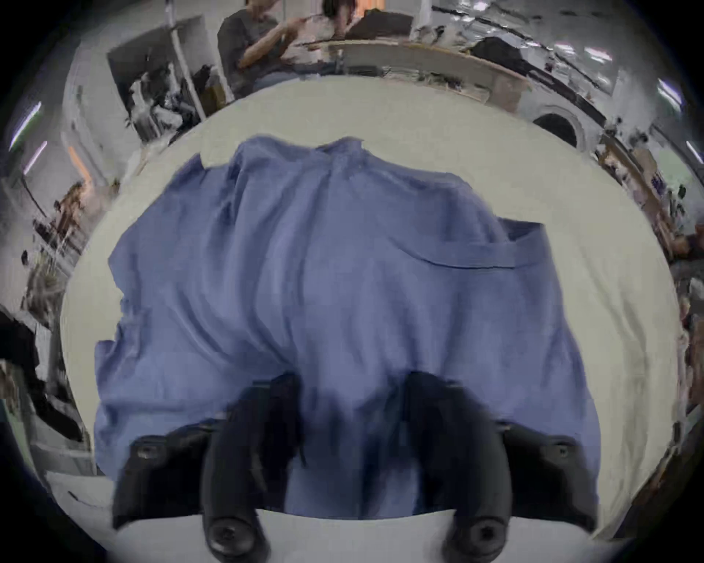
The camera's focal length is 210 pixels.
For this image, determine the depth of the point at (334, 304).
Maybe 5.7 inches.
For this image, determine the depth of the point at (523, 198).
Maybe 5.7 inches.
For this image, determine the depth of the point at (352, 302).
Maybe 5.7 inches.
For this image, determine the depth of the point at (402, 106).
Maybe 10.2 inches.
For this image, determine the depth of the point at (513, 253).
Maybe 5.8 inches.
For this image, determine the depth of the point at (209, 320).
Maybe 5.5 inches.
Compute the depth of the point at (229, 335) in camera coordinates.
It's roughly 5.4 inches from the lens.
